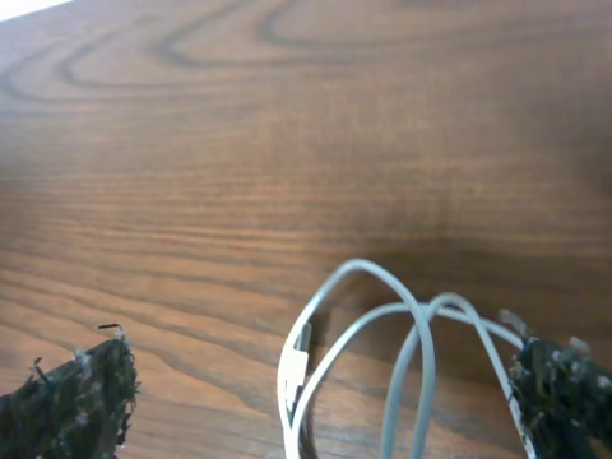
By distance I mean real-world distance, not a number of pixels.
Question: What's the straight distance from the point at (413, 41) over to the point at (559, 290)?
Answer: The distance is about 0.159 m.

Question: How far is the point at (450, 161) from the point at (117, 182)?
Answer: Straight line: 0.215 m.

Question: Find how much deeper the point at (216, 133) is than the point at (283, 316) in this image.
Answer: The point at (216, 133) sits 0.067 m further back.

